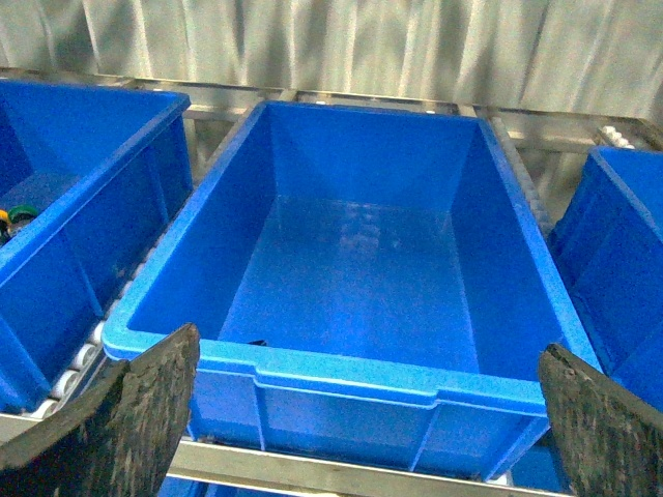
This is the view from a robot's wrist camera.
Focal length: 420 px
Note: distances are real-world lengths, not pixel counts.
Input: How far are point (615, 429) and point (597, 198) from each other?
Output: 53.9 centimeters
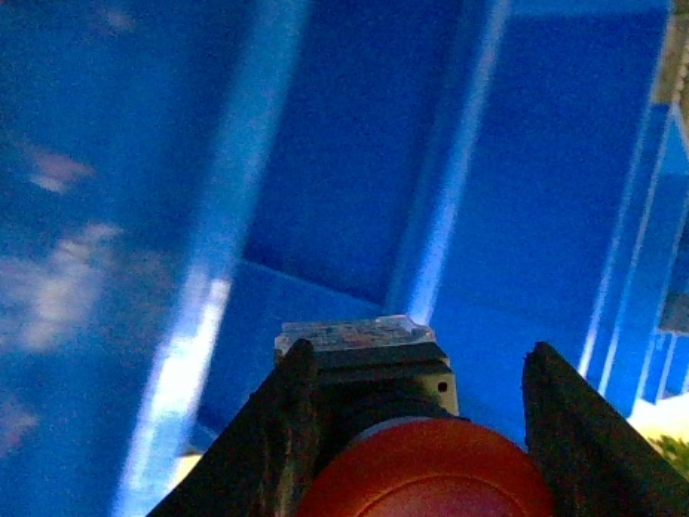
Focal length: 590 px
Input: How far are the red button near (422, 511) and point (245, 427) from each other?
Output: 2.4 centimeters
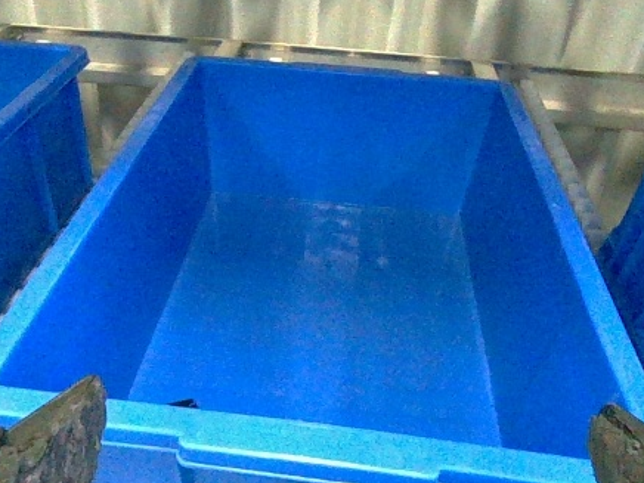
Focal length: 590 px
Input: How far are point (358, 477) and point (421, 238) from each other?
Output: 48.5 centimeters
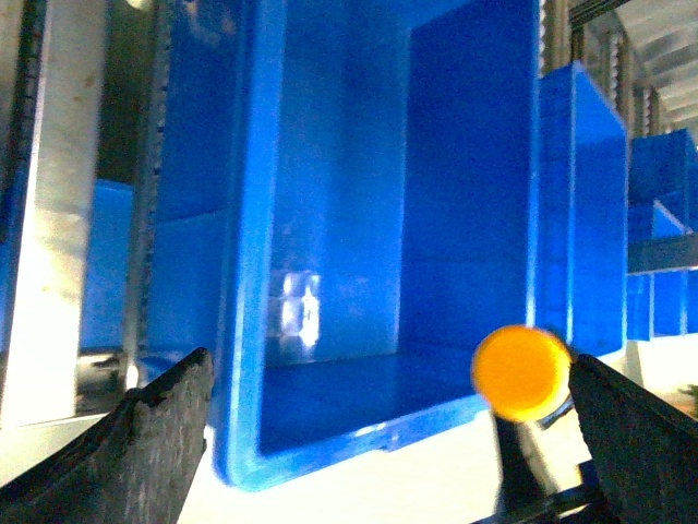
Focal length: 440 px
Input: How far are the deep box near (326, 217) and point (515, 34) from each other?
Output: 27.8 centimeters
